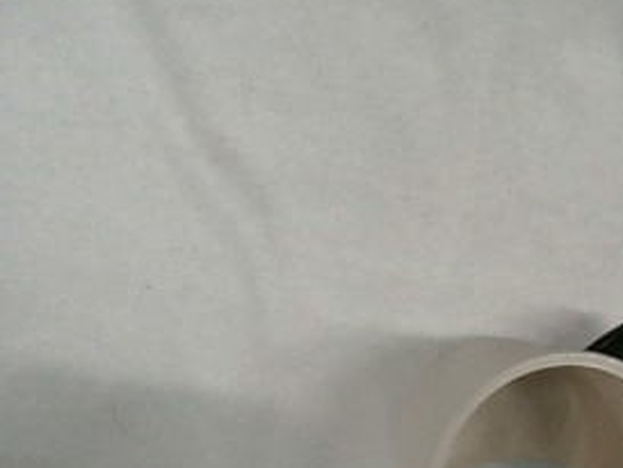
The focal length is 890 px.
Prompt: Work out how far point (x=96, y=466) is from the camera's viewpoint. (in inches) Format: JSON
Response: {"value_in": 13.8}

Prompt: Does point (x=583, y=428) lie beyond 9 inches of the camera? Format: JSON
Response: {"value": true}

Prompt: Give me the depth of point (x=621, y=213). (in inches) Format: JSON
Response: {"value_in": 14.5}

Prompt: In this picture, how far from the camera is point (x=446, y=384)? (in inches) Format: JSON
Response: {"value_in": 13.6}

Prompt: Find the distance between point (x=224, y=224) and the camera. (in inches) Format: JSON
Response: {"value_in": 14.0}

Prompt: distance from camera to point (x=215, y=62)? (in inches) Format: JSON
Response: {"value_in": 14.0}

